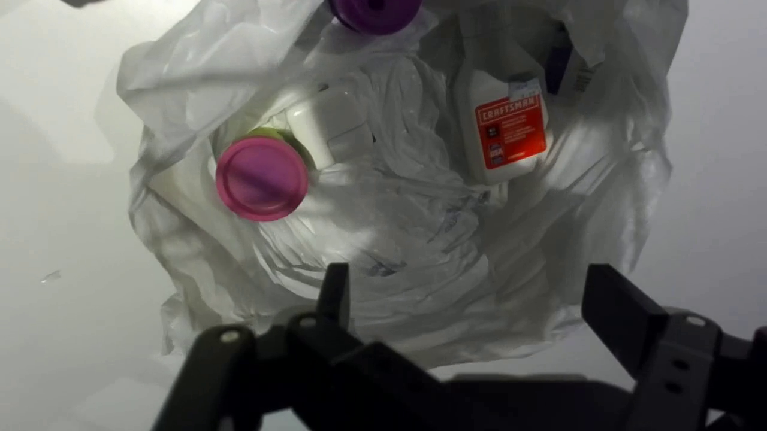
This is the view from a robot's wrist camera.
| the partly hidden dark box at x=559, y=69 distance from viewpoint | 28 centimetres |
| the pink-lidded container at x=262, y=178 width, estimated | 5 centimetres |
| the red label at x=509, y=132 depth value | 29 centimetres |
| the small white container at x=333, y=126-the white plastic bag at x=192, y=78 closer to camera | the white plastic bag |
| the pink-lidded container at x=262, y=178 ↔ the partly hidden dark box at x=559, y=69 distance | 20 centimetres |
